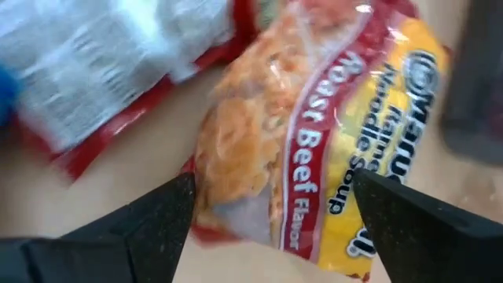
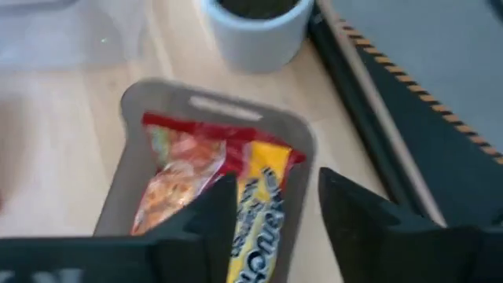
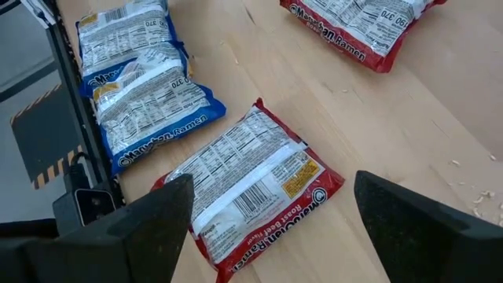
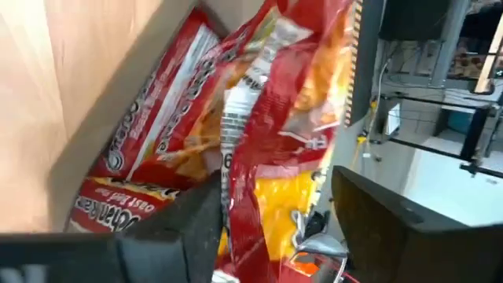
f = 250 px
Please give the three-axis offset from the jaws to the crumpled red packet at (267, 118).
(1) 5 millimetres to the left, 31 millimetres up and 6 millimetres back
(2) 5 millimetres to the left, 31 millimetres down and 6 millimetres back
(1) 5 millimetres to the left, 31 millimetres up and 6 millimetres back
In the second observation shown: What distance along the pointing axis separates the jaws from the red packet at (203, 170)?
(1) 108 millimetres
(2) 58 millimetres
(2) 58 millimetres
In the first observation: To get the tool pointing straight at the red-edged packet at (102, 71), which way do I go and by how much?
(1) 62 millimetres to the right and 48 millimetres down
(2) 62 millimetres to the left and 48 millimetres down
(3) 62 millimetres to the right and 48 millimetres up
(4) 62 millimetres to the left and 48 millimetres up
(4) 62 millimetres to the left and 48 millimetres up
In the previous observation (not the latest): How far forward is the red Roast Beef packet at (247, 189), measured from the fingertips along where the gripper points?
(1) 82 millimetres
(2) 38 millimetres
(1) 82 millimetres
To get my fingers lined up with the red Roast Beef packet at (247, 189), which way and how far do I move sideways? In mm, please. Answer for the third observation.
14 millimetres to the left.
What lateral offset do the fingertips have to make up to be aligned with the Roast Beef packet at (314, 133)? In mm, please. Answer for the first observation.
12 millimetres to the right.
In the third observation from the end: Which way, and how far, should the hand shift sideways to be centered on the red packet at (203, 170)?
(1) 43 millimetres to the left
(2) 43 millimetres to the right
(1) 43 millimetres to the left
